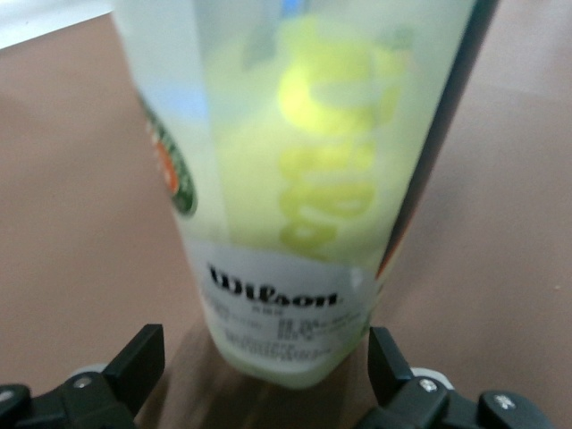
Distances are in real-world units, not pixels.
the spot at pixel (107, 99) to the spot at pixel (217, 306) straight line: 29.7 cm
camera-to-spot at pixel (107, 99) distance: 32.6 cm
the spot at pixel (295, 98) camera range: 6.7 cm
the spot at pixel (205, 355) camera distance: 16.2 cm
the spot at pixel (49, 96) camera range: 32.7 cm
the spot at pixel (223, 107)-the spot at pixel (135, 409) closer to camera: the spot at pixel (223, 107)
